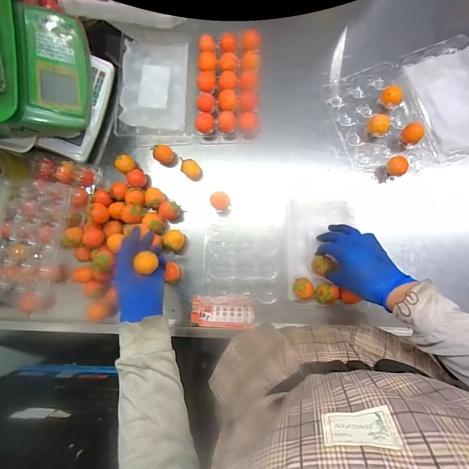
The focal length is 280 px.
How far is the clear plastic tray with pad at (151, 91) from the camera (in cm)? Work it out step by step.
Edges: (151, 44), (151, 145)
Actual span ≈ 22.1 cm
Span in pixels = 145 - 44 = 101 px
Distance from the camera = focal length × actual span / span in pixels = 280 × 22.1 / 101 = 61.3 cm
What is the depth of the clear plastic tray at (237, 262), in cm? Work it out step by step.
Edges: (257, 225), (257, 303)
Actual span ≈ 15.1 cm
Span in pixels = 303 - 225 = 78 px
Distance from the camera = focal length × actual span / span in pixels = 280 × 15.1 / 78 = 54.2 cm
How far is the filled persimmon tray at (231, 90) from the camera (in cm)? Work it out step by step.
Edges: (229, 33), (226, 135)
Actual span ≈ 22.3 cm
Span in pixels = √((229 - 226)² + (135 - 33)²) = 102 px
Distance from the camera = focal length × actual span / span in pixels = 280 × 22.3 / 102 = 61.2 cm
